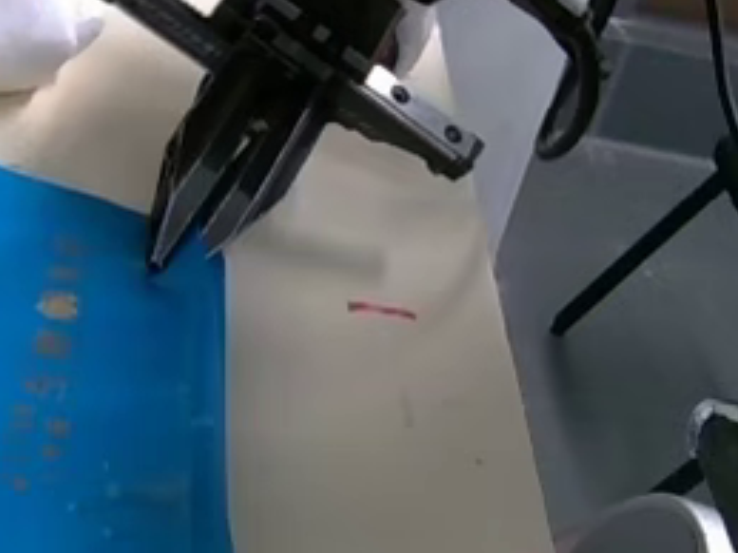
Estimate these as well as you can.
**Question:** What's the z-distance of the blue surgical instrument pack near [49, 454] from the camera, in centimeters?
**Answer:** About 22.0 cm.

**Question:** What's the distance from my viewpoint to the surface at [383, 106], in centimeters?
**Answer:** It's about 33.3 cm away.

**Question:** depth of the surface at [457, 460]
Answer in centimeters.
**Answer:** Roughly 26.5 cm from the viewpoint.

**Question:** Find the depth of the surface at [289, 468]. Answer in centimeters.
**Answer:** 24.7 cm.

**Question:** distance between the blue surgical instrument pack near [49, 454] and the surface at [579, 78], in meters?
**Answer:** It's about 0.206 m.

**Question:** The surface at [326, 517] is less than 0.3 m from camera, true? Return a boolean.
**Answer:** True

